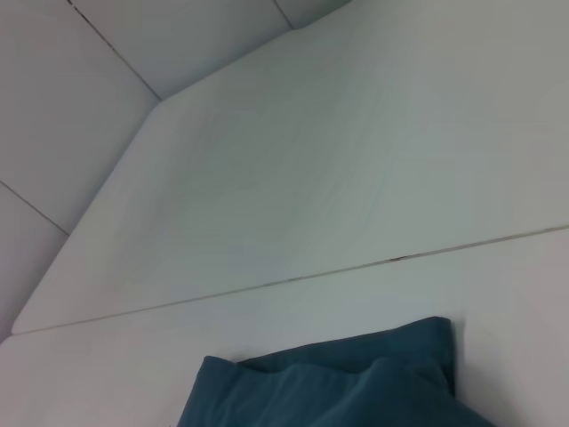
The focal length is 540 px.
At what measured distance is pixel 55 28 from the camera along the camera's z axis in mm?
1055

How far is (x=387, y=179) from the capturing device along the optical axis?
0.520 meters

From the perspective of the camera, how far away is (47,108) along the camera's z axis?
1019 mm

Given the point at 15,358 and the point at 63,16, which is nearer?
the point at 15,358

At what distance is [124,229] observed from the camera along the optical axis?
0.846 meters

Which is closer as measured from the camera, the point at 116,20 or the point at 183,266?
the point at 183,266

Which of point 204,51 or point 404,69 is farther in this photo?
point 204,51

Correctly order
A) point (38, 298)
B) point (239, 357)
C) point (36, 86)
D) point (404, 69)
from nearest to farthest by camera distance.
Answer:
point (239, 357)
point (404, 69)
point (38, 298)
point (36, 86)

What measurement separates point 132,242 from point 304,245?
360 mm

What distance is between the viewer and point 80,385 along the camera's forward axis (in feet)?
2.028

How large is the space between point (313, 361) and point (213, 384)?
0.081 meters

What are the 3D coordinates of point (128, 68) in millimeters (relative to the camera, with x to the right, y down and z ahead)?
(-347, -318, 1168)

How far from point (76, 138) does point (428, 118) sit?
29.78 inches

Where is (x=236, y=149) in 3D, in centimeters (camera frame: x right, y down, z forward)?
(-7.7, -9.8, 78.5)

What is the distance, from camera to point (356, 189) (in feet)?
1.769

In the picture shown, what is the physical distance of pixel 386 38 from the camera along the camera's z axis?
723 millimetres

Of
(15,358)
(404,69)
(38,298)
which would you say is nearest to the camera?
(404,69)

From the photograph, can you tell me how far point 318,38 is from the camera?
34.31 inches

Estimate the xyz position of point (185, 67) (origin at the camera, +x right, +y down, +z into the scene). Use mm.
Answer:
(-217, -309, 1123)

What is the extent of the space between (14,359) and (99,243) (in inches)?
8.14

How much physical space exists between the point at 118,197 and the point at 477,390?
30.26 inches

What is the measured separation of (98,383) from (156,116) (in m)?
0.685

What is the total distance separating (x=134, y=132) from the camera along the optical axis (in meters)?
1.160
